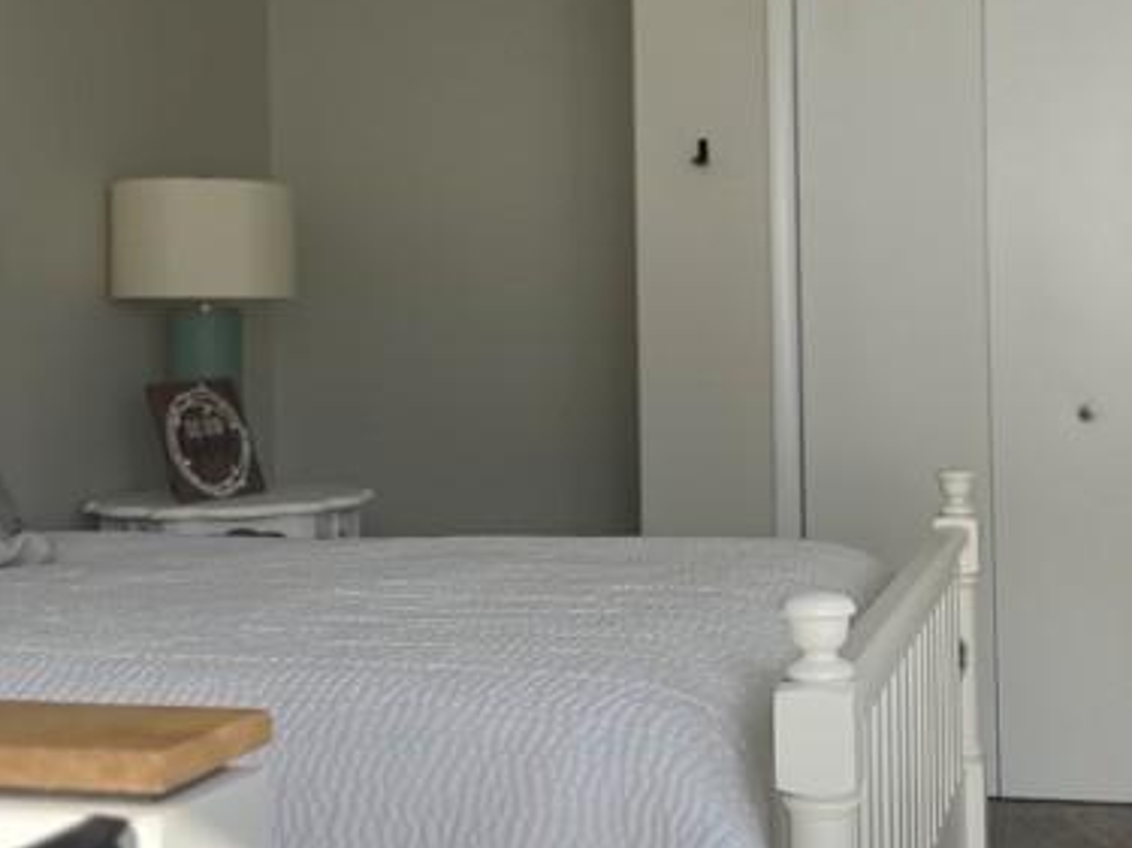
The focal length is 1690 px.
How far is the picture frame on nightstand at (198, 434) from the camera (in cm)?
406.6
